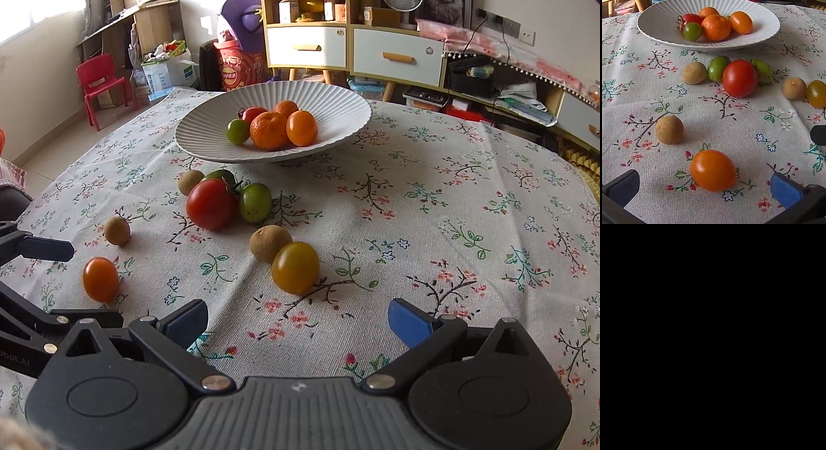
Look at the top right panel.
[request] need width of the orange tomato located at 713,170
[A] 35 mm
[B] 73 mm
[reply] A
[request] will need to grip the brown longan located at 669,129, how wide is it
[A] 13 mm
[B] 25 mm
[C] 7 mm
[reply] B
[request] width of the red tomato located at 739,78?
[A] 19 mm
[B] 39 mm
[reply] B
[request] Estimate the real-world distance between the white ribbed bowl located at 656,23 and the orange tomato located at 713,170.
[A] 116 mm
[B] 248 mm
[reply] B
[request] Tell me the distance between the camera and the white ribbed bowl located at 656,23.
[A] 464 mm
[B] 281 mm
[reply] B
